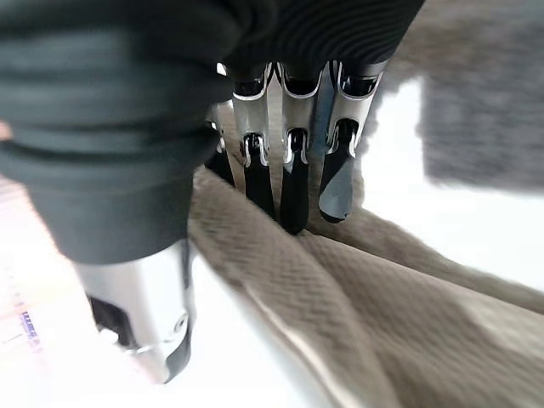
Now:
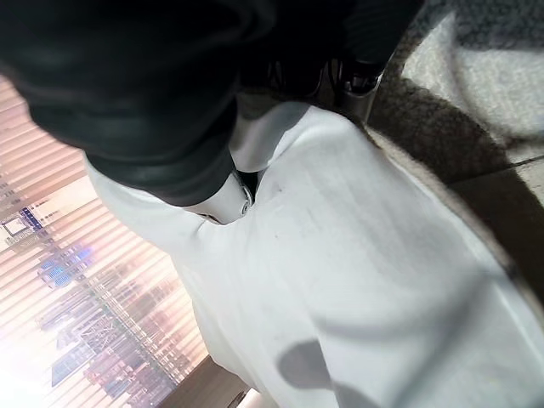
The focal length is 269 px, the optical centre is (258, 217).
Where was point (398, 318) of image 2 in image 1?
out of view
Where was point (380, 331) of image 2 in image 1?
out of view
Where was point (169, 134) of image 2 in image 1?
on the gripper
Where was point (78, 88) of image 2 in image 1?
on the gripper
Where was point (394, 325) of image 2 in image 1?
out of view
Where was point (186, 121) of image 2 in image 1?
on the gripper
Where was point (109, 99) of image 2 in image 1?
on the gripper
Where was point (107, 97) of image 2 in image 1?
on the gripper
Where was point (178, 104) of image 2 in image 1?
on the gripper
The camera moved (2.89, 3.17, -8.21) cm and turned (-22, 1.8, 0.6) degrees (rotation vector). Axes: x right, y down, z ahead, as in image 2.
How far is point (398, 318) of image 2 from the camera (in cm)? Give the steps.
Same point in image 1: out of view, so can't triangulate
Depth ≈ 8.6 cm
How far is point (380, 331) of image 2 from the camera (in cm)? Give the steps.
Same point in image 1: out of view, so can't triangulate
Depth ≈ 8.8 cm
